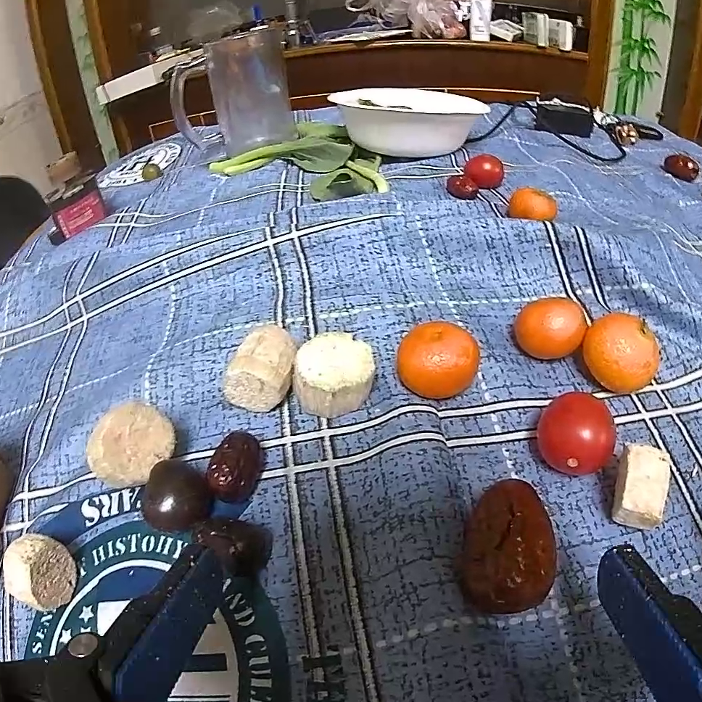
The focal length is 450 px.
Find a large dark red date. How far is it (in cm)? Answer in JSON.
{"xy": [507, 564], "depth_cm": 12.0}
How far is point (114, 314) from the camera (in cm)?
23.6
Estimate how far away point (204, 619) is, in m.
0.09
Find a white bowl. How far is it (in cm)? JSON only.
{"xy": [414, 122], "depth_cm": 31.6}
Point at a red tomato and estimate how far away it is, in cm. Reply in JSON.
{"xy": [576, 427], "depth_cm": 14.8}
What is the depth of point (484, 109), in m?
0.35
